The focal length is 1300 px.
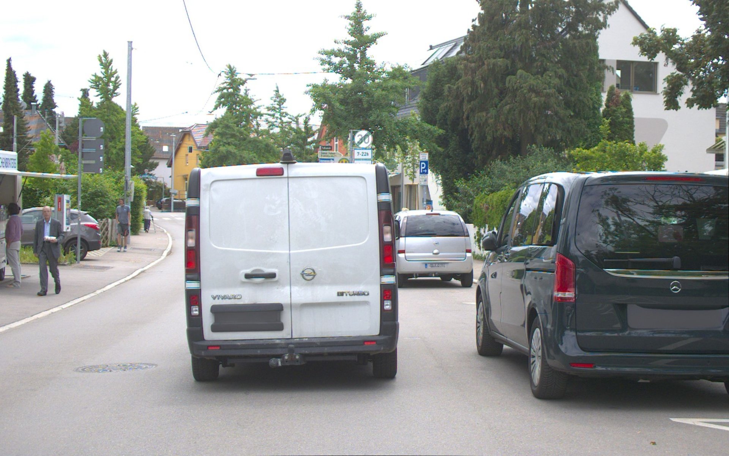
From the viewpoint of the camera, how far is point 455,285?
27.8 metres

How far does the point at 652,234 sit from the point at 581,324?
1631 mm

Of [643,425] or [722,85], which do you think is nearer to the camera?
[643,425]

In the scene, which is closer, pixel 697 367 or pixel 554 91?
pixel 697 367

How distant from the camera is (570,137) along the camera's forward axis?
145 feet

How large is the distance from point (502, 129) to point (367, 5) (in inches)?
244

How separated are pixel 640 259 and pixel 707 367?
3.09ft

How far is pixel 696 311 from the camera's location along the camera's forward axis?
9906 mm

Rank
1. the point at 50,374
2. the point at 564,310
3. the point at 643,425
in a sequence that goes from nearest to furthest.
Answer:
the point at 643,425 → the point at 564,310 → the point at 50,374

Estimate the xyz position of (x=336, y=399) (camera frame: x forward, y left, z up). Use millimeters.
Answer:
(10596, 206, -1423)

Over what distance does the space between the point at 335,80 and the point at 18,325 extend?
86.1 ft

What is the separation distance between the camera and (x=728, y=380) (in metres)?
9.76

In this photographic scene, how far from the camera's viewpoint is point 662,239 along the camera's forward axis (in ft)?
36.7

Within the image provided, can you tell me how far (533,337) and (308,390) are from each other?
1.98 meters

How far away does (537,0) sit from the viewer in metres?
44.8

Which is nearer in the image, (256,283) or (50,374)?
(256,283)

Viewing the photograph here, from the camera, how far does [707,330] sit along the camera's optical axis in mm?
9725

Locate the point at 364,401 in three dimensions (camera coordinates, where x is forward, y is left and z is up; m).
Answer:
(10.53, -0.02, -1.43)

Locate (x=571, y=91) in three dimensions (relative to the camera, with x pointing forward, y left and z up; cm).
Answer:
(4484, -722, 452)

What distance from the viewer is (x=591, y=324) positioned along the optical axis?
9881 mm

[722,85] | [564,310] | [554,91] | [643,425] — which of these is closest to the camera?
[643,425]

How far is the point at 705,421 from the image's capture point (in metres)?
9.59

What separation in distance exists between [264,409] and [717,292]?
11.7ft
